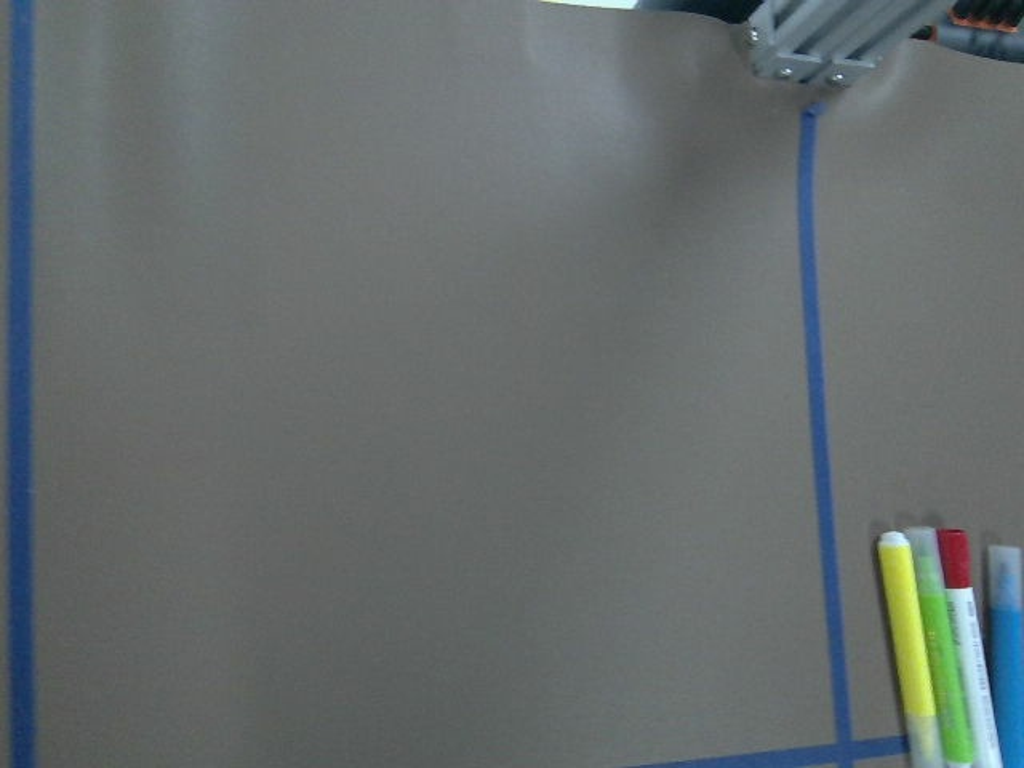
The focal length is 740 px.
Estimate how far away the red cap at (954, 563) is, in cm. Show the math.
True size ≈ 3.2 cm
Opposite edges: (952, 530), (957, 588)
Size in pixels = √((957 − 952)² + (588 − 530)²) = 58 px
Depth = focal length × true size / size in pixels = 740 × 3.2 / 58 = 40.8 cm
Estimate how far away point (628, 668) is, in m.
0.381
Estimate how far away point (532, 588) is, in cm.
37.3
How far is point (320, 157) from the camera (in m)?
0.366
